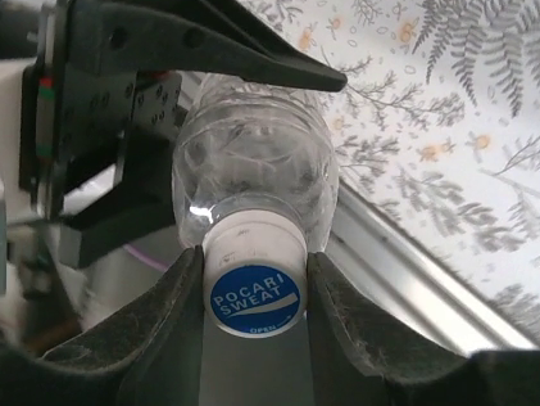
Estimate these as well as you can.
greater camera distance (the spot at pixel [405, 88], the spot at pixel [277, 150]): the spot at pixel [405, 88]
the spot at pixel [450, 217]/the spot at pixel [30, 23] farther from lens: the spot at pixel [450, 217]
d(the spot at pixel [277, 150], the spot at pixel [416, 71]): 252 millimetres
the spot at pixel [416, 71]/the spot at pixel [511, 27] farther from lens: the spot at pixel [416, 71]
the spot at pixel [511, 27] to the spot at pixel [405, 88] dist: 87 millimetres
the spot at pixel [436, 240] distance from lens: 374 millimetres
